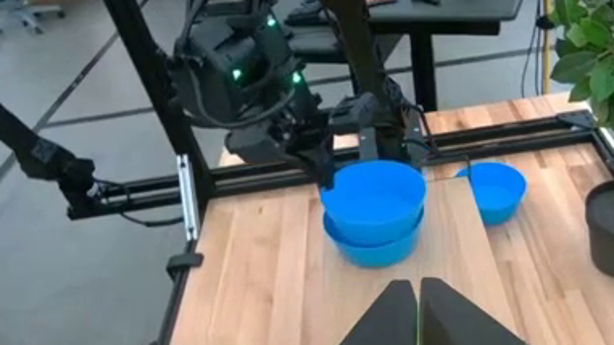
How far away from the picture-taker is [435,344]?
8.3 centimetres

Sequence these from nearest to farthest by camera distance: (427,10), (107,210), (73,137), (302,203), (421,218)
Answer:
(421,218)
(302,203)
(107,210)
(427,10)
(73,137)

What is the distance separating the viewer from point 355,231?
0.560m

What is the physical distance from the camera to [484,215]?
786 mm

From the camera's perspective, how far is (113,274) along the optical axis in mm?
2173

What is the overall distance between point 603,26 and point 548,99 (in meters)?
0.599

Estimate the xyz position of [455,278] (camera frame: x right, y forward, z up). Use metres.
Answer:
(0.164, 0.557, -0.116)

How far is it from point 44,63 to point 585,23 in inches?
169.52

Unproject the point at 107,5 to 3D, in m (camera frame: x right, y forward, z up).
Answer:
(-0.292, 0.833, 0.245)

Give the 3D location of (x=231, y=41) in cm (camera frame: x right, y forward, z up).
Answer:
(-6.3, 47.1, 11.2)

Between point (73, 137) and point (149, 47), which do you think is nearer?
point (149, 47)

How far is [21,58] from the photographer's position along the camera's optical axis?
4.302m

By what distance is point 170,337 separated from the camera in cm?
77.6

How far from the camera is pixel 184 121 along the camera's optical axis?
93.9 cm

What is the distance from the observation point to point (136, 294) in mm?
2049

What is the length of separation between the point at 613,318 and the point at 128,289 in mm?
1836

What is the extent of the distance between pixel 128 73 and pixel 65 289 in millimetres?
1911

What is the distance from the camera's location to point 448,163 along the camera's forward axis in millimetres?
948

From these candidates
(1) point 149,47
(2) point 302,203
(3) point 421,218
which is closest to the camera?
(3) point 421,218

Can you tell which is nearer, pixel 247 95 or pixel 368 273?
pixel 247 95

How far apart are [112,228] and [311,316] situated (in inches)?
74.46

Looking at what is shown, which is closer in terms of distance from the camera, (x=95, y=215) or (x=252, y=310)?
(x=252, y=310)

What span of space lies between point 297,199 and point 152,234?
1.510 m
